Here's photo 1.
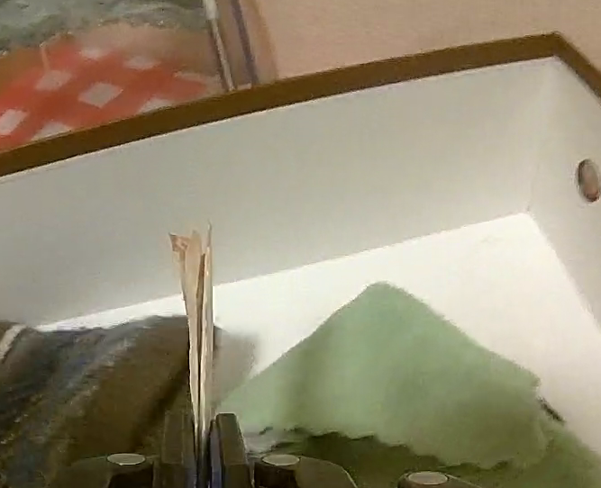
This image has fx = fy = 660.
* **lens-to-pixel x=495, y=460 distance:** 23.8 cm
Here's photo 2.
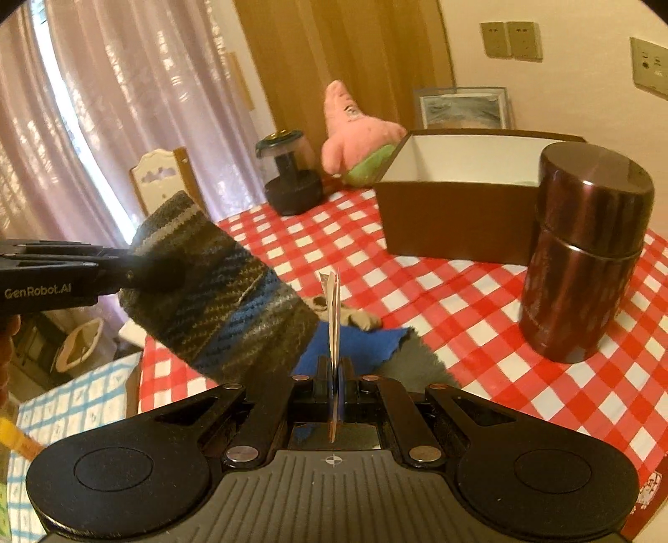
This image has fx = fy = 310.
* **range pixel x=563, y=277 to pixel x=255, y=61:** 67.1 cm
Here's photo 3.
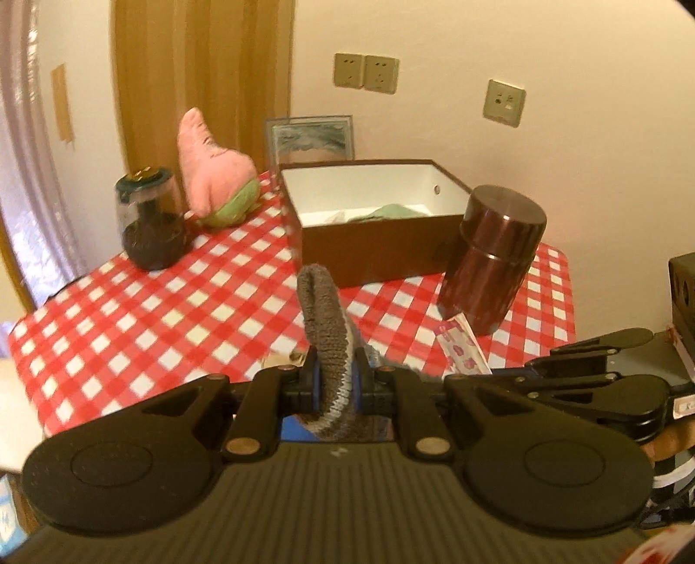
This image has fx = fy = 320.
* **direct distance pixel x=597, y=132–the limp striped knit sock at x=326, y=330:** 72.7 cm
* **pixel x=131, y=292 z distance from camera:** 45.7 cm
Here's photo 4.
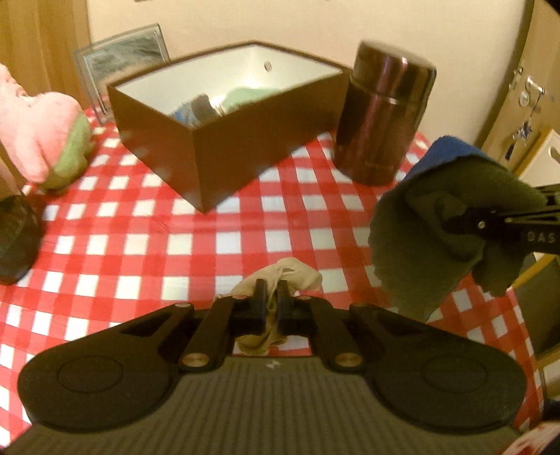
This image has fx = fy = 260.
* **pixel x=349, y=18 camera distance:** 47.2 cm
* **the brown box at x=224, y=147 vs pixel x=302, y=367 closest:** pixel x=302, y=367
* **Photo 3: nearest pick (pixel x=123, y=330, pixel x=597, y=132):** pixel x=123, y=330
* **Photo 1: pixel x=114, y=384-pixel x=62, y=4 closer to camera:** pixel x=114, y=384
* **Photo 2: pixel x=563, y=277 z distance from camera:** 20.5 cm
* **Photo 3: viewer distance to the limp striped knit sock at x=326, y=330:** 14.0 cm
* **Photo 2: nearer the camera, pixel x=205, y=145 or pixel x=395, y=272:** pixel x=395, y=272
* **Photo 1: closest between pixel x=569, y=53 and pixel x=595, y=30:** pixel x=569, y=53
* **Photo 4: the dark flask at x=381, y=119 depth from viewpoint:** 28.5 cm
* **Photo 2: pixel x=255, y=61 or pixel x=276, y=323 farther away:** pixel x=255, y=61
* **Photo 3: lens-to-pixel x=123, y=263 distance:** 51.2 cm
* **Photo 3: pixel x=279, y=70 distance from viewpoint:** 72.9 cm
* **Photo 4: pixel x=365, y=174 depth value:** 35.1 cm
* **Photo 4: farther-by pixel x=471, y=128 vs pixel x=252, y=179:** 36.3 cm
